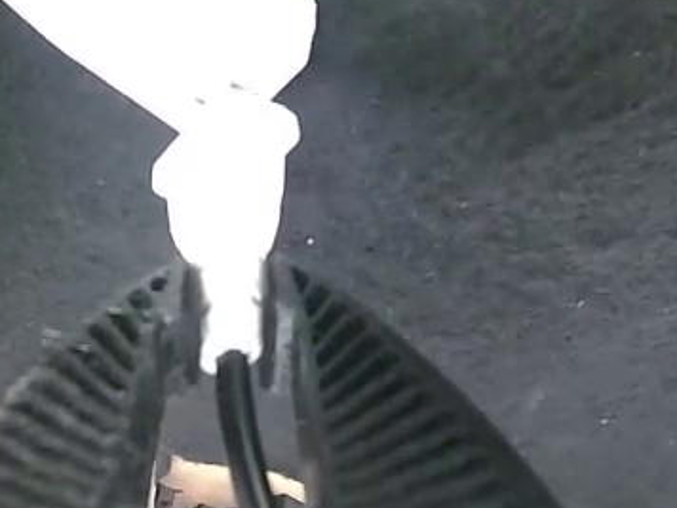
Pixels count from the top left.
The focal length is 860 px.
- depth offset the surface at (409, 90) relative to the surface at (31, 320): -5 cm.
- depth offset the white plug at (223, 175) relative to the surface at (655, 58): -3 cm.
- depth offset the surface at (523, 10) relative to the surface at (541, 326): -6 cm.
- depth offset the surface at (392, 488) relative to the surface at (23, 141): -9 cm.
